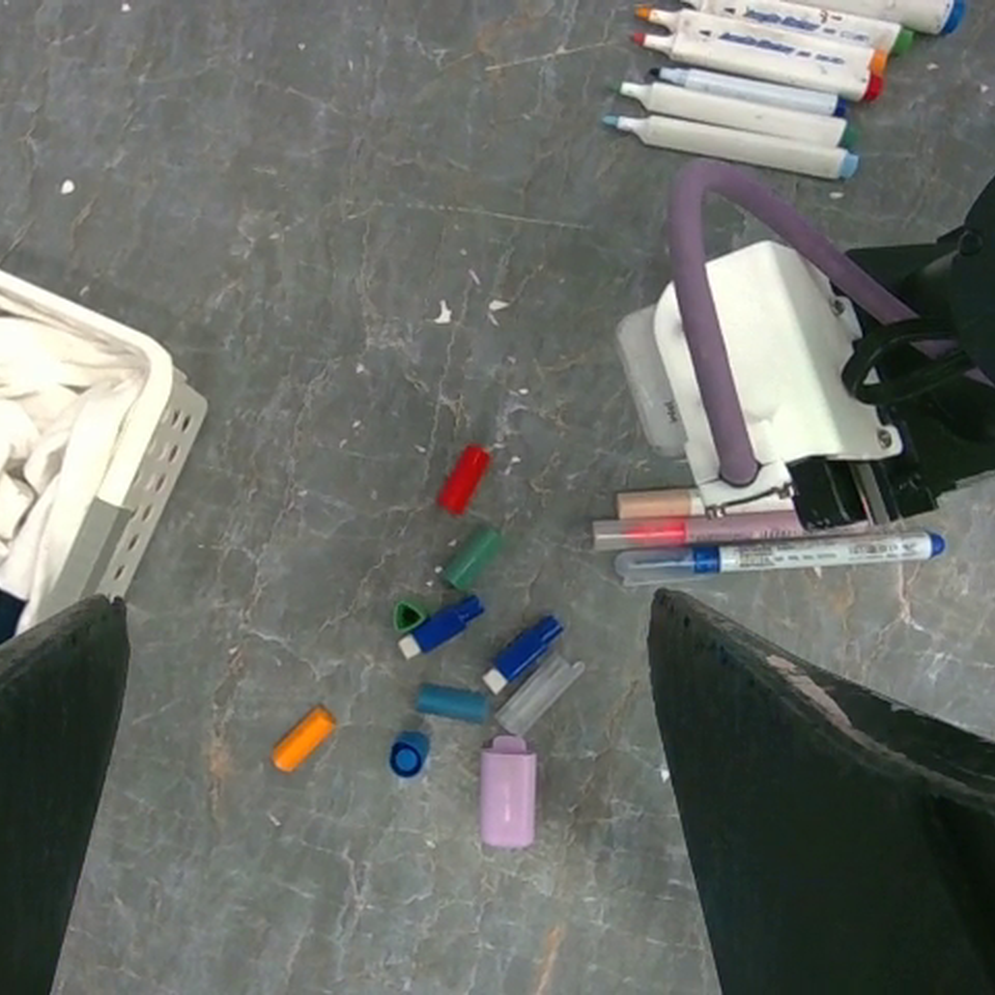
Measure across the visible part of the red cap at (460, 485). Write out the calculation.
Real span ≈ 3.1 cm
Endpoints: (448, 509), (480, 449)
Span in the image = √((480 - 448)² + (509 - 449)²) = 68 px
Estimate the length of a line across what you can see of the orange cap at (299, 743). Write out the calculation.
Real span ≈ 3.3 cm
Endpoints: (277, 766), (330, 713)
Span in the image = √((330 - 277)² + (766 - 713)²) = 75 px
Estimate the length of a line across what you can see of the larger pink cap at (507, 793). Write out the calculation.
Real span ≈ 4.5 cm
Endpoints: (507, 736), (507, 846)
Span in the image = 846 - 736 = 110 px
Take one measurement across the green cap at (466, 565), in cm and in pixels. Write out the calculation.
Real span ≈ 3.1 cm
Endpoints: (451, 586), (493, 529)
Span in the image = √((493 - 451)² + (586 - 529)²) = 71 px
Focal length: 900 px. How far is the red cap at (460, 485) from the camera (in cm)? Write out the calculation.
Distance = focal length · real span / span in the image = 900 · 3.1 / 68 = 41.0 cm
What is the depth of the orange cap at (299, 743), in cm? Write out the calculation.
Distance = focal length · real span / span in the image = 900 · 3.3 / 75 = 39.6 cm
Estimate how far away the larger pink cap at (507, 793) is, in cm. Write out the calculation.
Distance = focal length · real span / span in the image = 900 · 4.5 / 110 = 36.8 cm
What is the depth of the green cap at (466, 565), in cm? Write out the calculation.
Distance = focal length · real span / span in the image = 900 · 3.1 / 71 = 39.3 cm
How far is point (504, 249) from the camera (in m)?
0.417
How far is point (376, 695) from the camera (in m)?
0.406
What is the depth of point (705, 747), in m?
0.120
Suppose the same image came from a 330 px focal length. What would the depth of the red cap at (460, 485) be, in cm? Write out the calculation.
Distance = focal length · real span / span in the image = 330 · 3.1 / 68 = 15.0 cm
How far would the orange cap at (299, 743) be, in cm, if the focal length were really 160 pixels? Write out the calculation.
Distance = focal length · real span / span in the image = 160 · 3.3 / 75 = 7.0 cm
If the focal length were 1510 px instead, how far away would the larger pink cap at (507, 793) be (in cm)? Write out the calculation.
Distance = focal length · real span / span in the image = 1510 · 4.5 / 110 = 61.8 cm
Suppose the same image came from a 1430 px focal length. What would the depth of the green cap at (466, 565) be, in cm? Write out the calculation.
Distance = focal length · real span / span in the image = 1430 · 3.1 / 71 = 62.4 cm
